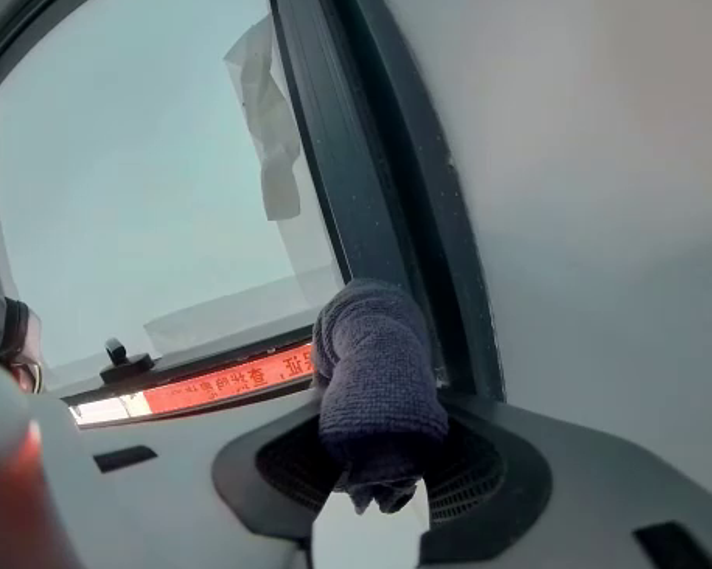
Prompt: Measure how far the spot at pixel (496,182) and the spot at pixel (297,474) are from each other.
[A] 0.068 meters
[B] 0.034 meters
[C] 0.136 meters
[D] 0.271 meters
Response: C

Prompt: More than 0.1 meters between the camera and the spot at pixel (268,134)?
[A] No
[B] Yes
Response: B

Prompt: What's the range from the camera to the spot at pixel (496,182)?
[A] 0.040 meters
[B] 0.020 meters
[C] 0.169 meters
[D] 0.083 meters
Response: D

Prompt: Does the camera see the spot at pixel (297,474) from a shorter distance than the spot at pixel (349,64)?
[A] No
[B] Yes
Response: B

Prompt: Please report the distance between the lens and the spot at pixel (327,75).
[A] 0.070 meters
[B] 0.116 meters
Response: B

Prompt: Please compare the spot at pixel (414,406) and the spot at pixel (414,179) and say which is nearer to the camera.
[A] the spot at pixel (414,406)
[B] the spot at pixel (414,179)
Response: A

